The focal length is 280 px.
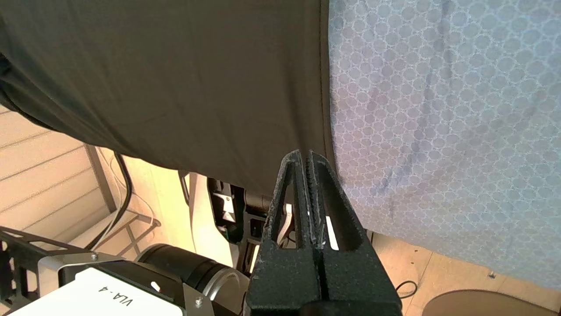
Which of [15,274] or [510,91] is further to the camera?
[15,274]

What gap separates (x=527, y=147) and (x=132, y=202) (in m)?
1.864

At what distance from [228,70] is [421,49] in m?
0.132

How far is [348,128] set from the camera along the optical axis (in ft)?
0.688

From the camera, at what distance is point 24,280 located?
1.553 feet

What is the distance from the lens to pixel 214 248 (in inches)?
38.67

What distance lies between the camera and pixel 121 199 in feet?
5.543

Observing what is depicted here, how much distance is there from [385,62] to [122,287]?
0.415 meters

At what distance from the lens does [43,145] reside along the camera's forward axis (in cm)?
130.8

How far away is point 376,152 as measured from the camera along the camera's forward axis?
211 mm

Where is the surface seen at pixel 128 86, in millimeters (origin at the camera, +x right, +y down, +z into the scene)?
(-146, -70, 267)

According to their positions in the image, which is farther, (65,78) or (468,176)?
(65,78)

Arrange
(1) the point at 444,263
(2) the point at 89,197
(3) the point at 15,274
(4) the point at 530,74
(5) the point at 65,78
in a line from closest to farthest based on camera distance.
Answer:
1. (4) the point at 530,74
2. (5) the point at 65,78
3. (3) the point at 15,274
4. (1) the point at 444,263
5. (2) the point at 89,197

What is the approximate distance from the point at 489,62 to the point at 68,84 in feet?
1.225

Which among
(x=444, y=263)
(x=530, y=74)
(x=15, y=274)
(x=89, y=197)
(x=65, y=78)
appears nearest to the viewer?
(x=530, y=74)

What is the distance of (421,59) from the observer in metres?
0.167

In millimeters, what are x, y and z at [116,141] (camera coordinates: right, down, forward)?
(-195, -21, 332)

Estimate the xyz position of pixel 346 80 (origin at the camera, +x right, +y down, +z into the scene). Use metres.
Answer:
(0.044, -0.054, 0.192)

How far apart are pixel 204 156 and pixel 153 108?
0.066m

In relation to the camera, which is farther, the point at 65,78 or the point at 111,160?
the point at 111,160

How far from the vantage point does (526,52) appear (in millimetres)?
145

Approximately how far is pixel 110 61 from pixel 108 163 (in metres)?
1.600

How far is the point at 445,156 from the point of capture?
0.622 feet
